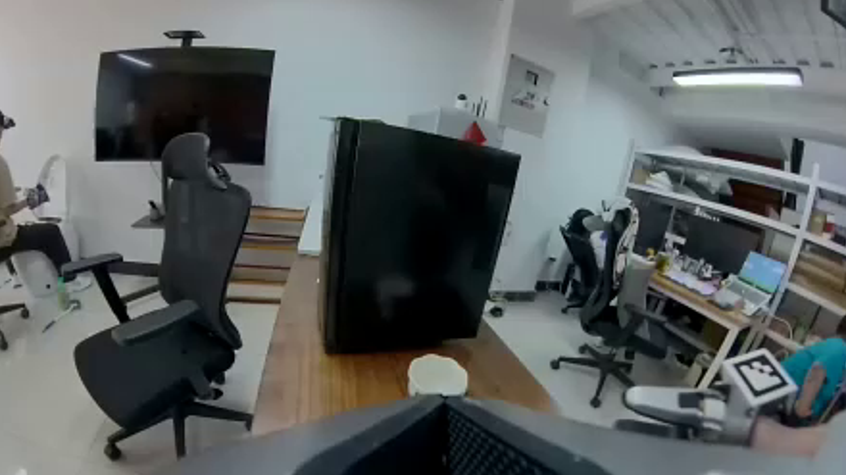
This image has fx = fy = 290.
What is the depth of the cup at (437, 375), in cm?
53.0
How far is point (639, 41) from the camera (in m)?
2.169
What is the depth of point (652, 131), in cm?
296.7
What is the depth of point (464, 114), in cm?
164.9
